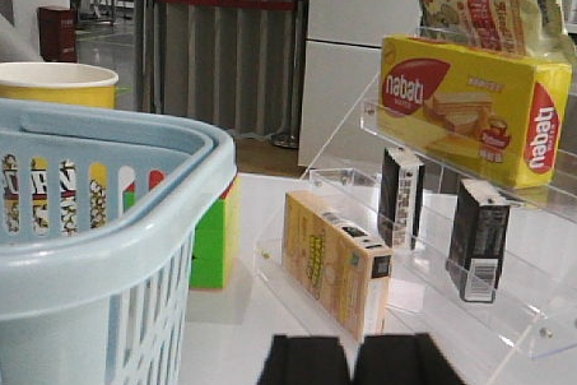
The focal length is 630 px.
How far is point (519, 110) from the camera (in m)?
0.450
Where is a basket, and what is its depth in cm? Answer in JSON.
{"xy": [61, 312], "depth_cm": 22.2}
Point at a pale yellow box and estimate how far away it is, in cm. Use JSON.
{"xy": [484, 111], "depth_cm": 47.9}
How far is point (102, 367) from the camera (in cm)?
25.8
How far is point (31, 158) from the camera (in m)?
0.404
